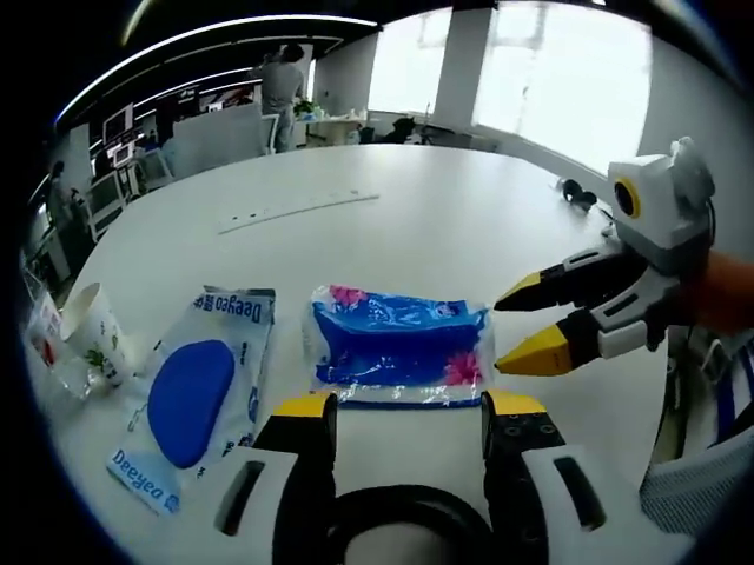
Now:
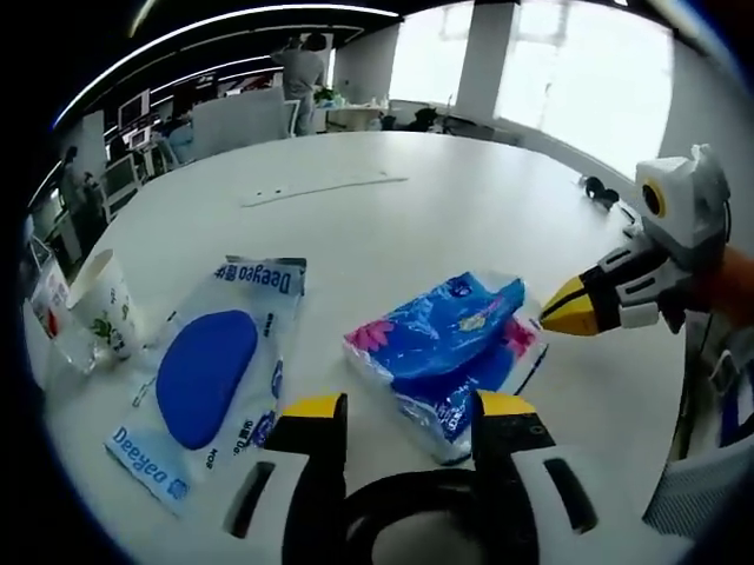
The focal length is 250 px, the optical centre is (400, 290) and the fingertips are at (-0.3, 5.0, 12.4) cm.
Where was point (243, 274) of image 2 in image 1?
[219, 305]
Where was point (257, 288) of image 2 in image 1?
[232, 319]
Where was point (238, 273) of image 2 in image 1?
[215, 303]
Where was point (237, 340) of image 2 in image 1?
[216, 368]
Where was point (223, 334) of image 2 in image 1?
[204, 363]
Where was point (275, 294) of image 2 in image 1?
[248, 324]
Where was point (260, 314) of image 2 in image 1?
[236, 343]
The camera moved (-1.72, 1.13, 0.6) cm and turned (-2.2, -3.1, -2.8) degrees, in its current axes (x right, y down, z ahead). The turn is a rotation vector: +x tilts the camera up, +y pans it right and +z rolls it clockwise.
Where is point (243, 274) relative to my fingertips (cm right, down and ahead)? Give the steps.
Same point in image 1: (219, 305)
Lens distortion: too large to triangulate
Depth ≈ 18.6 cm
Right of the camera ≈ -13.7 cm
Down from the camera ≈ -1.3 cm
From the fingertips = (right, down, depth) − fingertips = (-13.7, -1.3, 18.6) − (-0.3, 5.0, 12.4) = (-13.4, -6.3, 6.2) cm
Would closing now pinch that exact spot? no
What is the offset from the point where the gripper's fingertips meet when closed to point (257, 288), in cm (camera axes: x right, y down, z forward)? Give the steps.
Same point in image 1: (232, 319)
Lens distortion: too large to triangulate
Depth ≈ 18.1 cm
Right of the camera ≈ -11.8 cm
Down from the camera ≈ -0.1 cm
From the fingertips = (right, down, depth) − fingertips = (-11.8, -0.1, 18.1) − (-0.3, 5.0, 12.4) = (-11.5, -5.1, 5.7) cm
Would closing now pinch that exact spot? no
